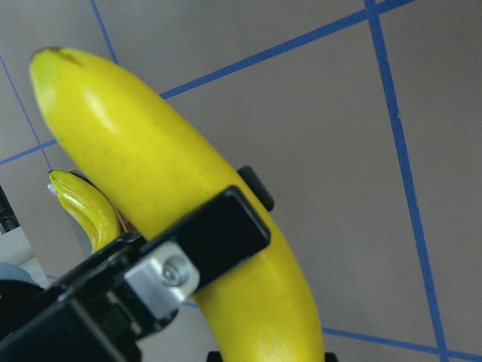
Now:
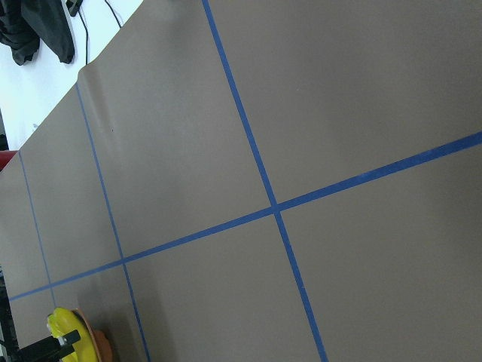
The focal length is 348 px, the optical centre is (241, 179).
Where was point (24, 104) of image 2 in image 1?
out of view
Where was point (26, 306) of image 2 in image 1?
[15, 172]
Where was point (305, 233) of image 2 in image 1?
[416, 43]
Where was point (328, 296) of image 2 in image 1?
[435, 125]
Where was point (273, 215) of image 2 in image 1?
[366, 22]
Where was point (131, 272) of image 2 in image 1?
hidden
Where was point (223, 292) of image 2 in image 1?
[276, 134]
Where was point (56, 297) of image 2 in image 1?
[50, 159]
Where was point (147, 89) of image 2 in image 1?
out of view
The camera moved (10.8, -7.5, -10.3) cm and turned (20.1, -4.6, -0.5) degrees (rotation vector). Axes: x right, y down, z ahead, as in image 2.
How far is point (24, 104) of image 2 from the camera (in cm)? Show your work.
Same point in image 1: out of view, so can't triangulate
Estimated depth ≈ 120.8 cm
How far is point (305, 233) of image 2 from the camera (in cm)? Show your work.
Same point in image 1: (416, 43)
Lens distortion: small
Corrected for the turn = (416, 43) rotated by (-20.1, 4.6, 0.5) degrees = (439, 170)
Parallax in x = 439 − 305 = 134 px
Pixels from centre = 439 − 241 = 198 px
Depth = (focal length × move right − pixels from centre × move ahead) / parallax = (348 × 10.8 − 198 × (-10.3)) / 134 = (3758.4 − (-2039.4)) / 134 = 5797.8 / 134 = 43.3 cm
